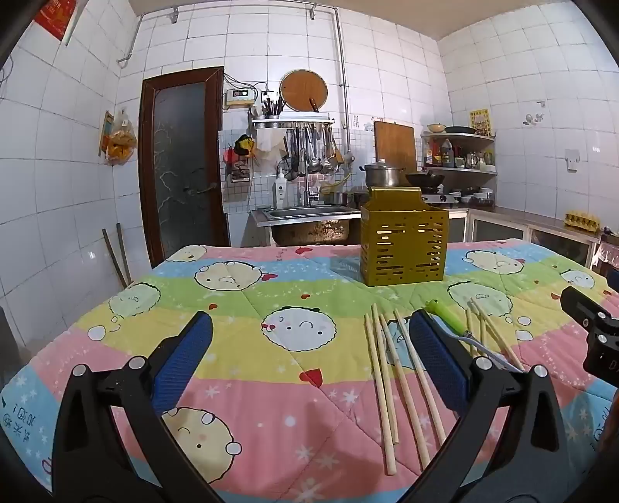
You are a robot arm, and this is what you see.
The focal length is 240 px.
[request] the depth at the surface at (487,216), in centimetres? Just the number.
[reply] 135.2
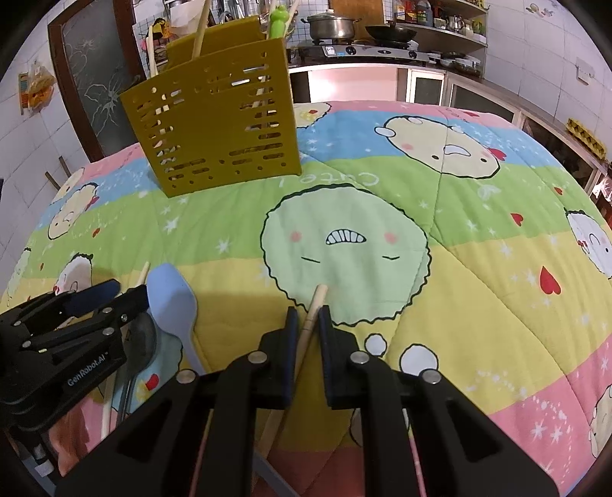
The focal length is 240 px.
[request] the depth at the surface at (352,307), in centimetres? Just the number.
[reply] 12.7
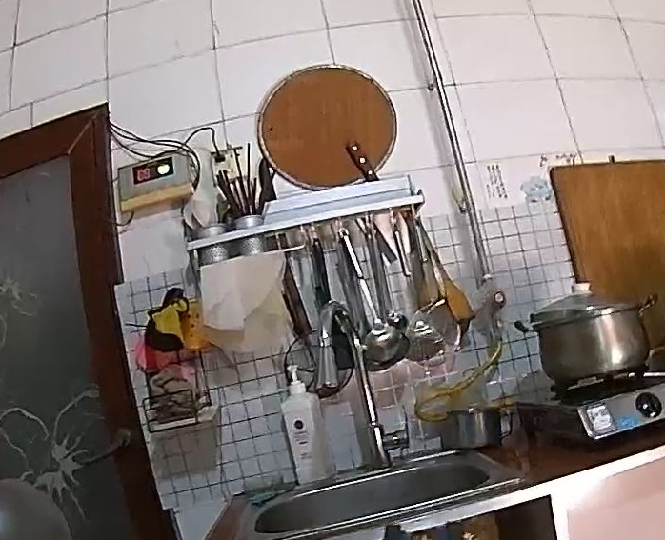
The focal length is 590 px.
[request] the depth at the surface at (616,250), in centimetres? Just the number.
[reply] 153.4
